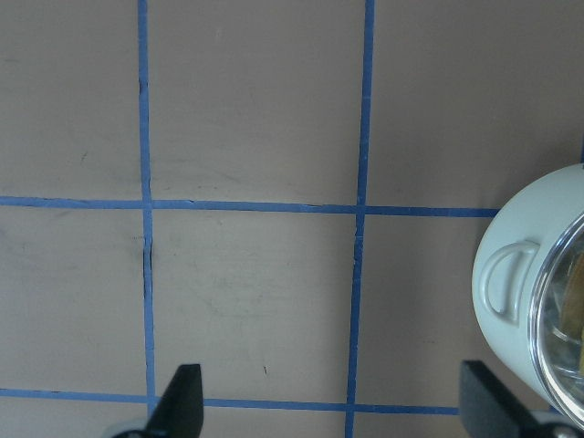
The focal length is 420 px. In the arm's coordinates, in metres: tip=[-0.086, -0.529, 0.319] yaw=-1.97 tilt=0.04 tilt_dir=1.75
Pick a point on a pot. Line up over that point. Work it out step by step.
Pot: pixel (527, 271)
Going straight down, the gripper lands at: (315, 235)
Offset right in the picture ≈ 0.171 m
Offset up in the picture ≈ -0.009 m
Picture right, in the arm's axes = (cos(yaw), sin(yaw)) = (cos(-1.97), sin(-1.97)) = (-0.389, -0.921)
Picture up, in the arm's axes = (-sin(yaw), cos(yaw)) = (0.921, -0.389)
Move = offset right × picture right + offset up × picture up = 0.171 × (-0.389, -0.921) + (-0.009) × (0.921, -0.389) = (-0.075, -0.154) m
Target = tip + move = (-0.086, -0.529) + (-0.075, -0.154) = (-0.161, -0.683) m
Length of the move = √((-0.075)² + (-0.154)²) = 0.171 m
Already lined up (within 0.02 m)? 0.171 ≥ 0.02, so no
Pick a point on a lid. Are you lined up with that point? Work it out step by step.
Lid: pixel (557, 369)
Going straight down, the gripper lands at: (315, 235)
Offset right in the picture ≈ 0.203 m
Offset up in the picture ≈ -0.095 m
Picture right, in the arm's axes = (cos(yaw), sin(yaw)) = (cos(-1.97), sin(-1.97)) = (-0.389, -0.921)
Picture up, in the arm's axes = (-sin(yaw), cos(yaw)) = (0.921, -0.389)
Move = offset right × picture right + offset up × picture up = 0.203 × (-0.389, -0.921) + (-0.095) × (0.921, -0.389) = (-0.166, -0.150) m
Target = tip + move = (-0.086, -0.529) + (-0.166, -0.150) = (-0.252, -0.679) m
Length of the move = √((-0.166)² + (-0.150)²) = 0.224 m
Lined up (within 0.02 m)? 0.224 ≥ 0.02, so no
